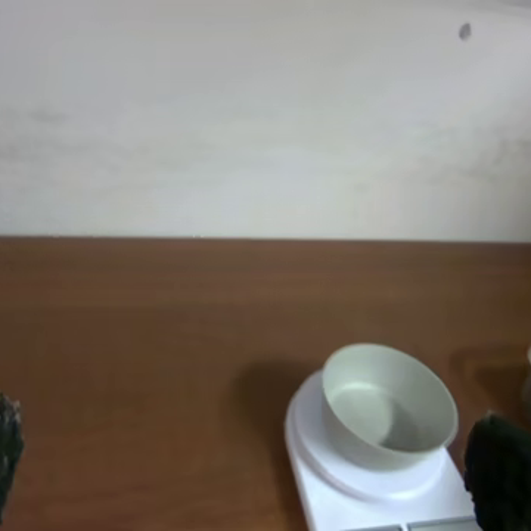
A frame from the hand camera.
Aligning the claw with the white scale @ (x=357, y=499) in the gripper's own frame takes 9 cm right and 28 cm down.
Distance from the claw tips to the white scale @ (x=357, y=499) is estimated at 36 cm.
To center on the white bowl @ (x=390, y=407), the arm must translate right.
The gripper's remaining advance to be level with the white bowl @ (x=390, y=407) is 29 cm.
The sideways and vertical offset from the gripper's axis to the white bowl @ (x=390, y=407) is 13 cm right and 26 cm down.
